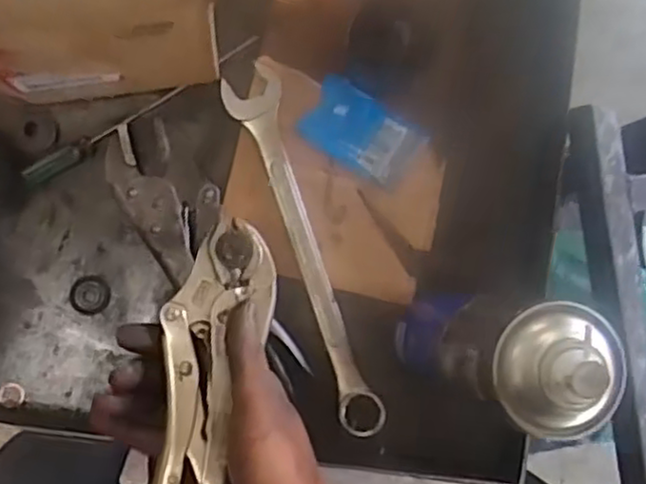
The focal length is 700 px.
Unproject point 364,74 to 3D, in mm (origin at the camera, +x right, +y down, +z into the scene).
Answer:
(31, -124, 520)

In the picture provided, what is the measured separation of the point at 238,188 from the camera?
0.501m

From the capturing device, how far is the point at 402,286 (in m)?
0.509

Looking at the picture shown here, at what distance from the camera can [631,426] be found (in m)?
0.490

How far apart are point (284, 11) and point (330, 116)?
3.29 inches

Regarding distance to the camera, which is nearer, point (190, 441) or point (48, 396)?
point (190, 441)

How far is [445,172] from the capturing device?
528 mm

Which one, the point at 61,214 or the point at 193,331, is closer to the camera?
the point at 193,331

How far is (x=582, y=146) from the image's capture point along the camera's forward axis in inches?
19.45

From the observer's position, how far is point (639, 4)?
4.980 feet

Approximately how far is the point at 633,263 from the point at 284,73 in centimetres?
27.8

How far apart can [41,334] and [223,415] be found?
180 mm

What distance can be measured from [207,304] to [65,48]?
163 millimetres

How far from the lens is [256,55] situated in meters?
0.511

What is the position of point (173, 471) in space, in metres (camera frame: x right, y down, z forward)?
(-0.079, 0.122, 0.370)

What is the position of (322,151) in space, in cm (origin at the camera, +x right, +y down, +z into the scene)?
(-0.1, -6.6, 51.1)

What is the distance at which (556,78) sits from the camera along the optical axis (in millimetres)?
498

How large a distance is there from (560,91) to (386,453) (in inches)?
11.16

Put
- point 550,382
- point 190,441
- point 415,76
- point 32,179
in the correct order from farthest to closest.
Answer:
point 415,76, point 32,179, point 190,441, point 550,382

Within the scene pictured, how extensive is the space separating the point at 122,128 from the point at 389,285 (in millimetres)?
219

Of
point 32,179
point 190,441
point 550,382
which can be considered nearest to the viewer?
point 550,382

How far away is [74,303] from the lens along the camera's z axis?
0.484 metres

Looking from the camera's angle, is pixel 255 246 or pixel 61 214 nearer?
pixel 255 246
